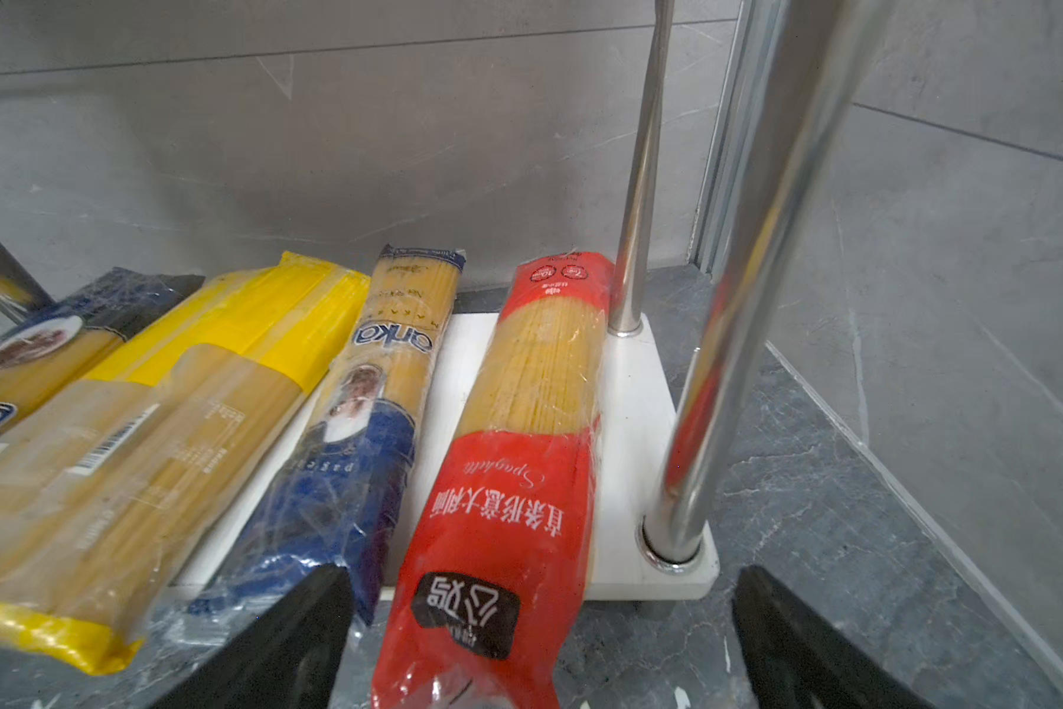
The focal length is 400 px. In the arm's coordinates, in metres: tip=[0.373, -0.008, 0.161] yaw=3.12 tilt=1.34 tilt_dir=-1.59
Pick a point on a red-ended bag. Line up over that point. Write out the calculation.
Red-ended bag: pixel (493, 569)
Going straight down, the gripper lands at: (544, 657)
Gap right in the image ≈ -0.017 m
Gap up in the image ≈ 0.023 m
Image right, in the arm's axes = (cos(yaw), sin(yaw)) = (cos(3.12), sin(3.12)) = (-1.000, 0.022)
Image up, in the arm's axes = (-sin(yaw), cos(yaw)) = (-0.022, -1.000)
Move = gap right · image right + gap up · image up = -0.017 · (-1.000, 0.022) + 0.023 · (-0.022, -1.000) = (0.016, -0.023) m
New position = tip + move = (0.373, -0.008) + (0.016, -0.023) = (0.389, -0.031) m
Length of the move = √(0.016² + (-0.023)²) = 0.028 m
Lined up before moving (within 0.02 m)? 0.028 ≥ 0.02, so no
